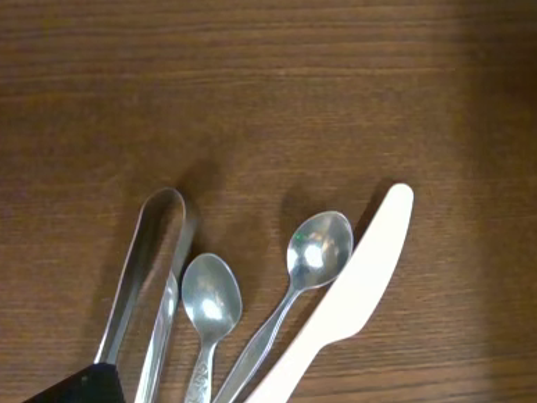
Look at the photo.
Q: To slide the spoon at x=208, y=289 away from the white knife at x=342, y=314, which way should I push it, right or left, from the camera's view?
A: left
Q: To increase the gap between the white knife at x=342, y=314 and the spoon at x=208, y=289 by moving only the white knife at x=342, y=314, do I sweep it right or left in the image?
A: right
